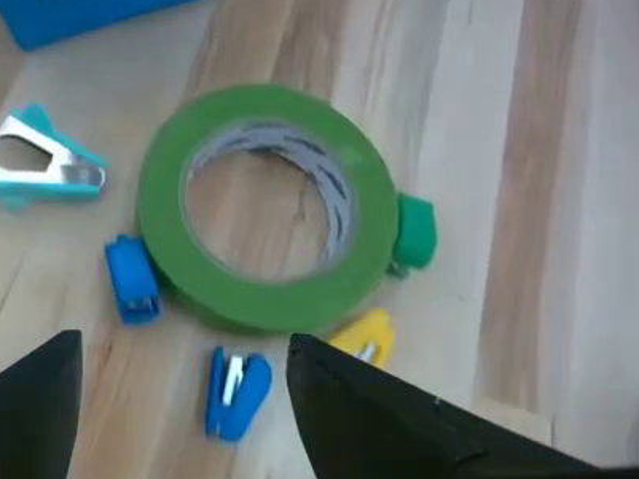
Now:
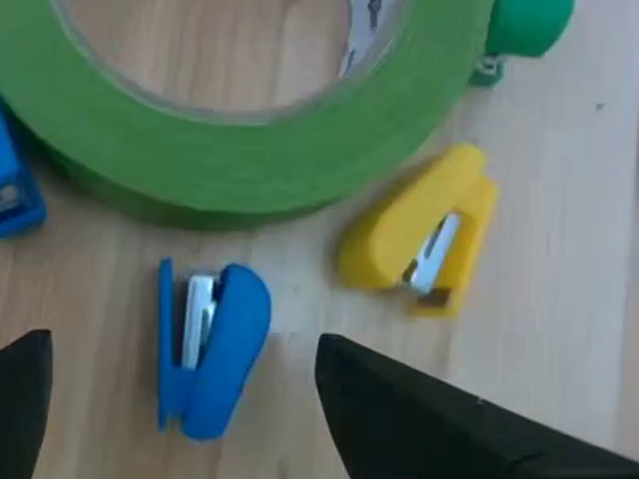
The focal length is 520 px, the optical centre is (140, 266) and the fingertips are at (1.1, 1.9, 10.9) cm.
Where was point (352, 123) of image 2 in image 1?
[321, 291]
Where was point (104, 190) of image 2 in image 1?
[190, 304]
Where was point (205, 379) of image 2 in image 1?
[233, 411]
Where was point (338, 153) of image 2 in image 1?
[312, 305]
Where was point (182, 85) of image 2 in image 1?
[235, 259]
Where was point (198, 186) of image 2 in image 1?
[239, 310]
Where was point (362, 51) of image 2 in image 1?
[332, 251]
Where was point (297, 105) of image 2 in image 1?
[296, 277]
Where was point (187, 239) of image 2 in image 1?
[229, 339]
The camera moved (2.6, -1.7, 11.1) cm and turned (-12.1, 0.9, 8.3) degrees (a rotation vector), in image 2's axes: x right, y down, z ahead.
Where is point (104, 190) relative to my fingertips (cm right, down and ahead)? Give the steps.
Match in image 1: (190, 304)
Lens distortion: small
Without the rotation = (190, 304) rotated by (12.1, -0.9, -8.3) degrees = (179, 187)
Disparity in x = 179 − 104 = 75 px
Pixels from centre = 179 − 140 = 39 px
Depth = (focal length × move right − pixels from centre × move ahead) ÷ disparity = (520 × 2.6 − 39 × 11.1) ÷ 75 = (1352 − 432.9) ÷ 75 = 919.1 ÷ 75 = 12.3 cm
Right of the camera = (x − centre x) × depth ÷ focal length = (104 − 140) × 12.3 ÷ 520 = -0.9 cm
Down from the camera = (y − centre y) × depth ÷ focal length = (190 − 266) × 12.3 ÷ 520 = -1.8 cm
From the fingertips = (right, down, depth) − fingertips = (-0.9, -1.8, 12.3) − (1.1, 1.9, 10.9) = (-2.0, -3.7, 1.4) cm
Between the fingers? no
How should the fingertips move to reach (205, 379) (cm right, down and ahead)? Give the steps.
Match in image 1: (233, 411)
Lens distortion: small
Without the rotation = (233, 411) rotated by (12.1, -0.9, -8.3) degrees = (233, 284)
Disparity in y = 284 − 379 = -95 px
Pixels from centre = 284 − 266 = 18 px
Depth = (focal length × move down − pixels from centre × move ahead) ÷ disparity = (520 × (-1.7) − 18 × 11.1) ÷ (-95) = (-884 − 199.8) ÷ (-95) = -1083.8 ÷ (-95) = 11.4 cm
Right of the camera = (x − centre x) × depth ÷ focal length = (205 − 140) × 11.4 ÷ 520 = 1.4 cm
Down from the camera = (y − centre y) × depth ÷ focal length = (379 − 266) × 11.4 ÷ 520 = 2.5 cm
From the fingertips = (right, down, depth) − fingertips = (1.4, 2.5, 11.4) − (1.1, 1.9, 10.9) = (0.3, 0.6, 0.5) cm
Between the fingers? yes
